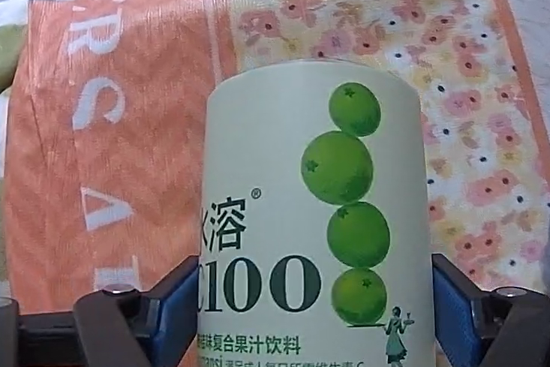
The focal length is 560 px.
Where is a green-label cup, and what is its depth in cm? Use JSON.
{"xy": [317, 251], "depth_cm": 10.8}
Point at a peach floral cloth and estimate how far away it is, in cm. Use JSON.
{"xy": [366, 9], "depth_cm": 20.7}
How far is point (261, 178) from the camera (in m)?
0.115
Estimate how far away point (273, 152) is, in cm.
11.6
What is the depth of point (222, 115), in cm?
12.7
